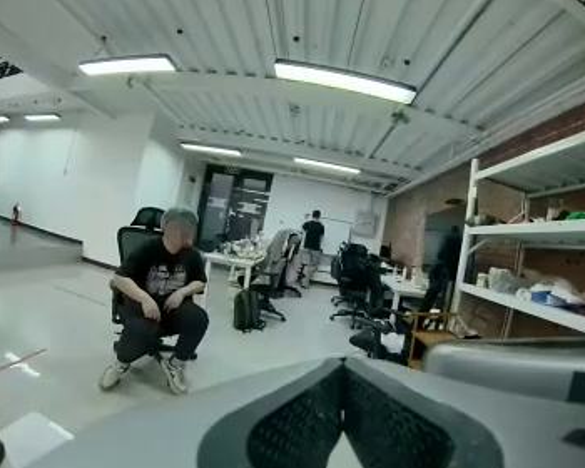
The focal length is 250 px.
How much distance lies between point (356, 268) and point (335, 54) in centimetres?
269.9

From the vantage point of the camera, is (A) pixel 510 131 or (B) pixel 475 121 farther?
(B) pixel 475 121

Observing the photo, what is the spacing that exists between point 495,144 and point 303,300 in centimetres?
377.0

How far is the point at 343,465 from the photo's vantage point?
3.322 feet

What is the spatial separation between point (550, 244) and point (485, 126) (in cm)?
178.7

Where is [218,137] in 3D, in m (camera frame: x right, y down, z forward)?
(-1.441, -1.809, 4.662)

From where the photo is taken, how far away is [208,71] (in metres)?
2.645

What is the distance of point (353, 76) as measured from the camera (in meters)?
1.728

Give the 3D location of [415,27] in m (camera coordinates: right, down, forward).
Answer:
(0.835, -1.550, 1.412)

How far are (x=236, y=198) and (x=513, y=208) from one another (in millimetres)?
4764

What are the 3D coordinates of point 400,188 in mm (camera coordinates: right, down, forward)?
(2107, -931, 4631)

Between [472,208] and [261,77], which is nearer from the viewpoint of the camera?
[472,208]

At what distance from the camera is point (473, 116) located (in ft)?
7.241

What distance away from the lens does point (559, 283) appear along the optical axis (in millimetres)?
952

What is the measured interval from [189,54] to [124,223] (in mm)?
2883

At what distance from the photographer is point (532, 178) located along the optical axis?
1202 mm

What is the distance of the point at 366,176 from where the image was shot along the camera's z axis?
4.789m

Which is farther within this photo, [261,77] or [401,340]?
[261,77]

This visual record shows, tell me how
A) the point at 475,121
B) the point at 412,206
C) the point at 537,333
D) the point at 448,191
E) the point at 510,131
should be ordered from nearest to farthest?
the point at 537,333 < the point at 510,131 < the point at 475,121 < the point at 448,191 < the point at 412,206

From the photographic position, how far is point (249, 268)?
2.899 meters

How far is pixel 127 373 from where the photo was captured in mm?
1530

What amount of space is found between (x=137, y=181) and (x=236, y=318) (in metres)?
2.949

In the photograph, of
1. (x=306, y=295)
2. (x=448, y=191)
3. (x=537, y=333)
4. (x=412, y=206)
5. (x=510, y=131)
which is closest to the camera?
(x=537, y=333)
